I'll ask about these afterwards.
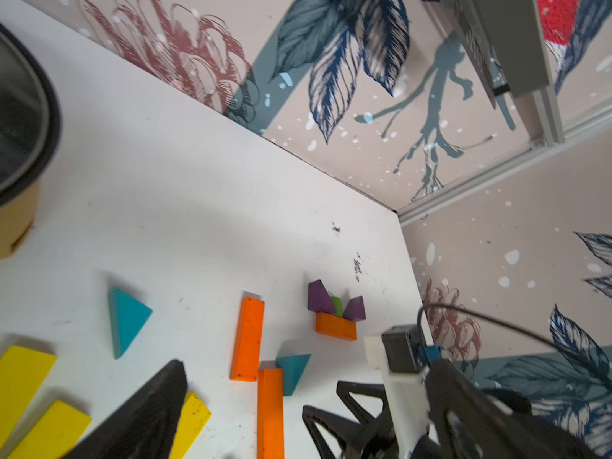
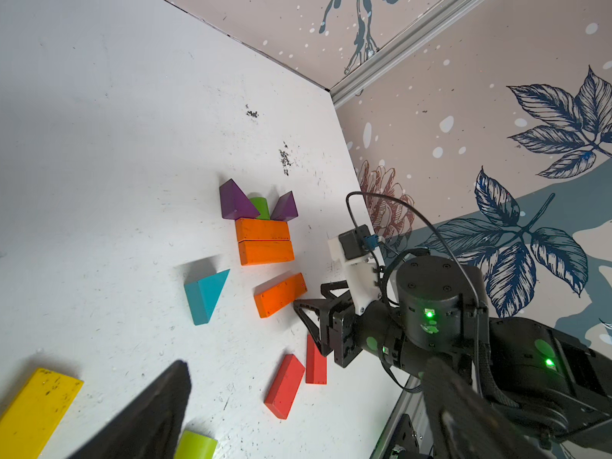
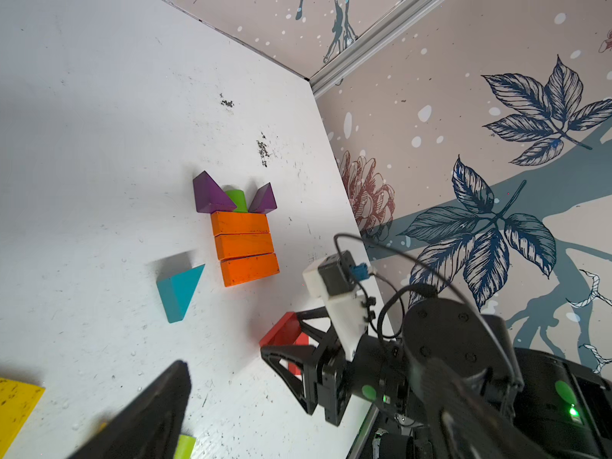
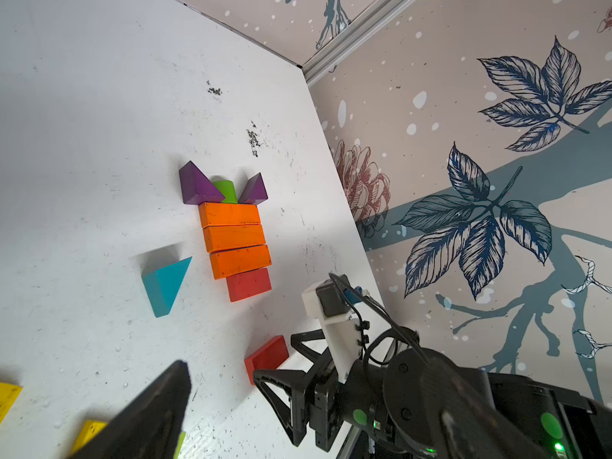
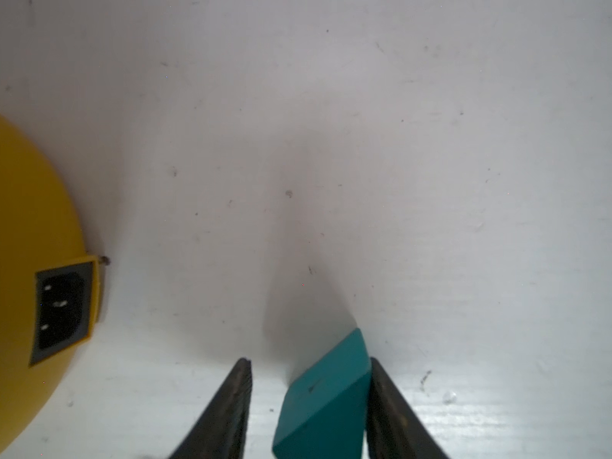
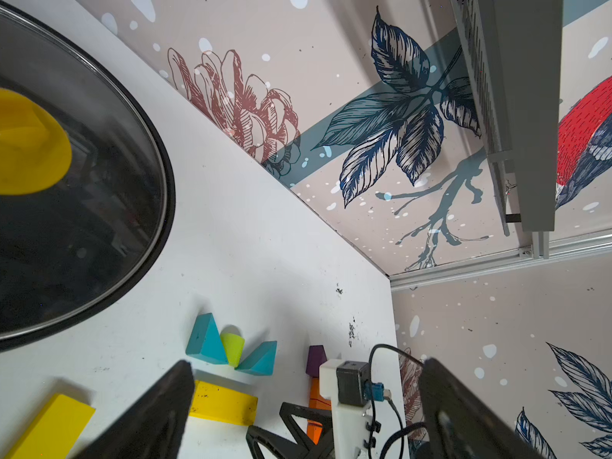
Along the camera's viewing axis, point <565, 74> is 37.3 centimeters out.
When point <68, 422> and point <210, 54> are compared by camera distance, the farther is point <210, 54>.
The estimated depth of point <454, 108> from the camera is 42.5 centimeters.
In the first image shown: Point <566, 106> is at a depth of 57.4 centimeters.
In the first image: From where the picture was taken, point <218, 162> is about 40.9 centimeters away.
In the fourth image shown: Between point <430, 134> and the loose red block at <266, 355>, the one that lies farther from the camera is point <430, 134>.
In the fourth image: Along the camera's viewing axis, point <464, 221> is 58.2 centimeters out.
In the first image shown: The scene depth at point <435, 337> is 74.3 centimeters.
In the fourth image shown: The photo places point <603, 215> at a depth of 44.8 centimeters.
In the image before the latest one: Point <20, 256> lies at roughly 8.4 centimeters from the camera.
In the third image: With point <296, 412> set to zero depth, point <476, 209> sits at 21.5 centimeters.
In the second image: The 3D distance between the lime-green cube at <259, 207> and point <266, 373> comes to 20.4 centimeters.
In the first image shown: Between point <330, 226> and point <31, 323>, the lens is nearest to point <31, 323>.
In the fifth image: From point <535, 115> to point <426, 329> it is 8.5 centimeters.
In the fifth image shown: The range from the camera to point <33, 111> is 11.5 centimeters.
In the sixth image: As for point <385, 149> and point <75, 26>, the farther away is point <385, 149>.
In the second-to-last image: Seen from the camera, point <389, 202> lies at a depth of 10.1 centimeters.
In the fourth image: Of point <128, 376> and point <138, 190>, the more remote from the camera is point <138, 190>.
